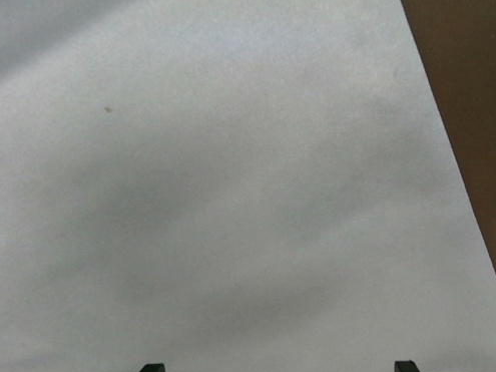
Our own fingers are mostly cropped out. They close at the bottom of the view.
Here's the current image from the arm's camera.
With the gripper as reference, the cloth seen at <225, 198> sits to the left.
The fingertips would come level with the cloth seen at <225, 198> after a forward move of 5.4 centimeters.
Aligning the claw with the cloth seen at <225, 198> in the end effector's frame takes 3.2 centimeters left and 6.9 centimeters up.
